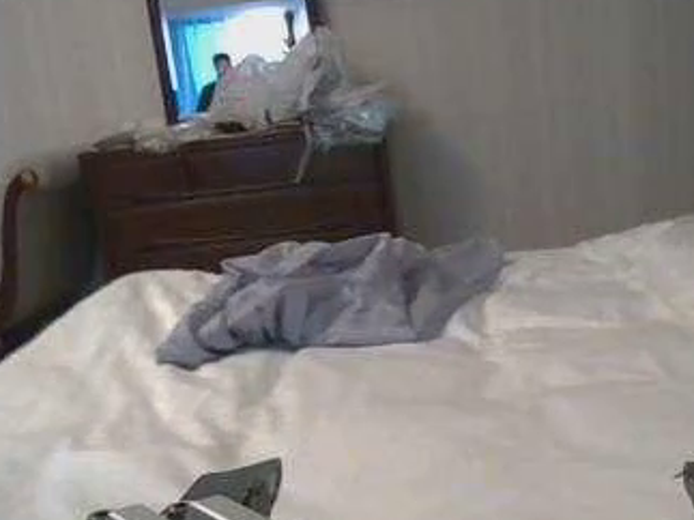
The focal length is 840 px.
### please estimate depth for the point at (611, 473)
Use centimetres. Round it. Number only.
71

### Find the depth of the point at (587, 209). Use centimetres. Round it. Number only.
371

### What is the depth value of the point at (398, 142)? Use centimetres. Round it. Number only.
372

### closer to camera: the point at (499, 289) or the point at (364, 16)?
point at (499, 289)

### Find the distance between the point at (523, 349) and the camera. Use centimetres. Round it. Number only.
109

